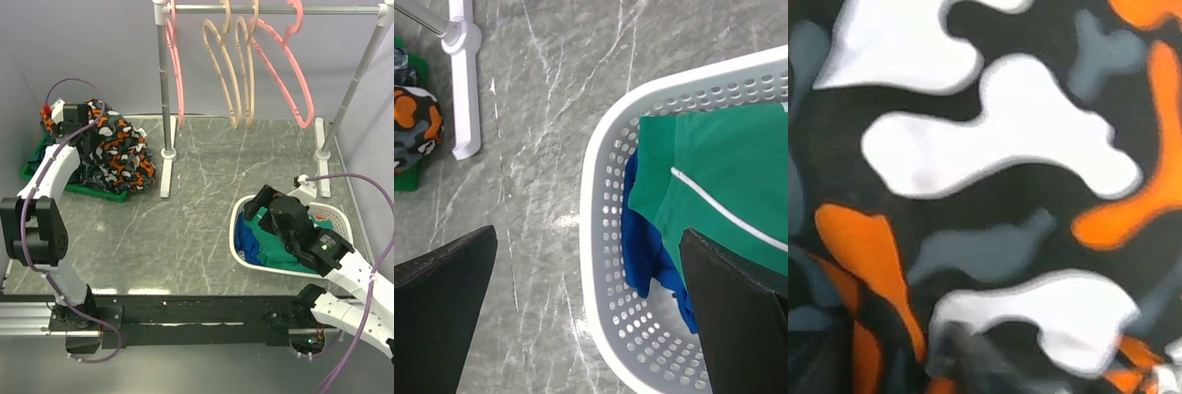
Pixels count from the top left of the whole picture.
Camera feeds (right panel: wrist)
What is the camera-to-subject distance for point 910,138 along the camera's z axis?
121mm

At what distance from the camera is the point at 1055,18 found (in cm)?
13.6

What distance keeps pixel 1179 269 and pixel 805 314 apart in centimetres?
9.5

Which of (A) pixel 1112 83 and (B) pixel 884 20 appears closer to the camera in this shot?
(B) pixel 884 20

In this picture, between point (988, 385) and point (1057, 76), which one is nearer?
point (988, 385)

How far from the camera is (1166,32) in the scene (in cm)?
15.6

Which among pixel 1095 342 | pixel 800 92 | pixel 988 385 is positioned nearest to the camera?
pixel 988 385

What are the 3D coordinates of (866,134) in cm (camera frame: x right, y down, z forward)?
(-2.4, -1.3, 11.8)

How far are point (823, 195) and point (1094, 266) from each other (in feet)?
0.213

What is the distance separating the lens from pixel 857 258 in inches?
4.56

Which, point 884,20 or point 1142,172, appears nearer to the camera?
point 884,20

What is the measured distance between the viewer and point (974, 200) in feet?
0.408

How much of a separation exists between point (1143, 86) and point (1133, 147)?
0.051 ft

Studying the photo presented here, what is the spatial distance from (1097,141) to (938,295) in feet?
0.168

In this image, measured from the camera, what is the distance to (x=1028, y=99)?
13.1 cm

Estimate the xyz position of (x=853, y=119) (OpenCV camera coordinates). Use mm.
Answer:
(-27, -16, 118)

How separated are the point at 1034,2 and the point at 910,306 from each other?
71mm

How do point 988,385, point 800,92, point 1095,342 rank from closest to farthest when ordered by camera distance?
point 988,385
point 800,92
point 1095,342

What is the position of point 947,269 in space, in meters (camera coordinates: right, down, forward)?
(-0.008, 0.015, 0.122)

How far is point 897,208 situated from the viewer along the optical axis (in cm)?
11.8

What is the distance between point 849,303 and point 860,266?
1.2cm

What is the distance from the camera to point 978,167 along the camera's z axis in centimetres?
12.5

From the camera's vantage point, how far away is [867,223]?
0.381ft
